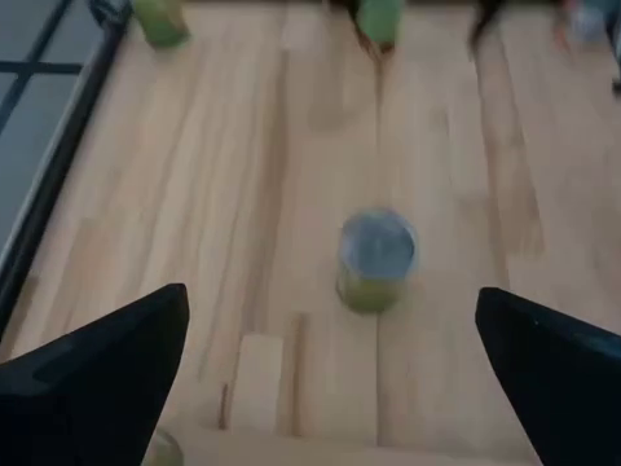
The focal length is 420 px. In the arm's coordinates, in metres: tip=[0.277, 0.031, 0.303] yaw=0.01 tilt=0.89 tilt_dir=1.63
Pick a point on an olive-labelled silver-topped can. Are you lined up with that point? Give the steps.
Olive-labelled silver-topped can: at (377, 247)
Spot straight below the gripper: (337, 436)
Gap right in the picture: about 0.039 m
Gap up in the picture: about 0.139 m
Picture right, in the arm's axes = (cos(yaw), sin(yaw)) = (cos(0.01), sin(0.01)) = (1.000, 0.010)
Picture up, in the arm's axes = (-sin(yaw), cos(yaw)) = (-0.010, 1.000)
Move = gap right * picture right + gap up * picture up = 0.039 * (1.000, 0.010) + 0.139 * (-0.010, 1.000) = (0.038, 0.139) m
New position = tip + move = (0.277, 0.031) + (0.038, 0.139) = (0.315, 0.170) m
Length of the move = sqrt(0.038^2 + 0.139^2) = 0.144 m
Lined up (within 0.02 m)? 0.144 >= 0.02, so no
